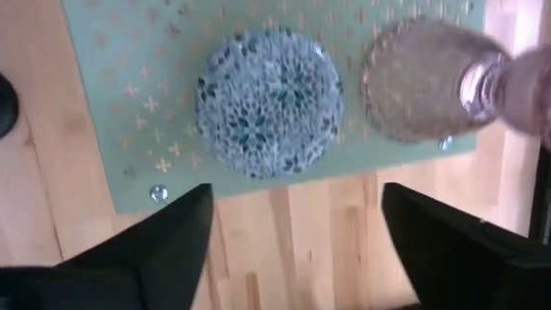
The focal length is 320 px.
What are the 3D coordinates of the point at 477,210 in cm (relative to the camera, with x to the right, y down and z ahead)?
(25.1, 6.8, 39.2)

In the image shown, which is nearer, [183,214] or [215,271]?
[183,214]

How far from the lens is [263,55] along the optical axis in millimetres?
120

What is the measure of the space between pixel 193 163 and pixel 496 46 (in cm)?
14.9

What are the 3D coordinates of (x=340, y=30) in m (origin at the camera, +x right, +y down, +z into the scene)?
(0.034, -0.064, 0.162)

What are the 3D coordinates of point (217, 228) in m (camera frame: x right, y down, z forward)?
(-0.059, 0.075, 0.326)

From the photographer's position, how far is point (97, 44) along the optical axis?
141 millimetres

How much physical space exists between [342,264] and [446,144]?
22.5cm

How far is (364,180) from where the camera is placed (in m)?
0.35

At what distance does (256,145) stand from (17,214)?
28.0 centimetres

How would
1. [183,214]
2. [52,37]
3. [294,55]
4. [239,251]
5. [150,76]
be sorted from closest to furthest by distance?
[183,214] < [294,55] < [150,76] < [52,37] < [239,251]

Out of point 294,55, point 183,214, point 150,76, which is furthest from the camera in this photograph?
point 150,76

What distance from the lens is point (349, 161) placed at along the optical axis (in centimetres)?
18.3

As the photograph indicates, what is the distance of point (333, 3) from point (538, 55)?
0.09 m

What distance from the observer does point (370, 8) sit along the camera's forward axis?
0.531 feet

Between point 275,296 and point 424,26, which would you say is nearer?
point 424,26

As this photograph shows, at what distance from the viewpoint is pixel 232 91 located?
0.12 metres

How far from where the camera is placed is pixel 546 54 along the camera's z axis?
0.10 m

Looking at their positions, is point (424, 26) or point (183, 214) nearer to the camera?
point (183, 214)

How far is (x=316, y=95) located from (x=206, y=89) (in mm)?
43

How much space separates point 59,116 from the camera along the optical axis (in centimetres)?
26.9

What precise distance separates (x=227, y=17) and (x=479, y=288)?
141 millimetres

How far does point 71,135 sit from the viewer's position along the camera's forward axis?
0.28 m
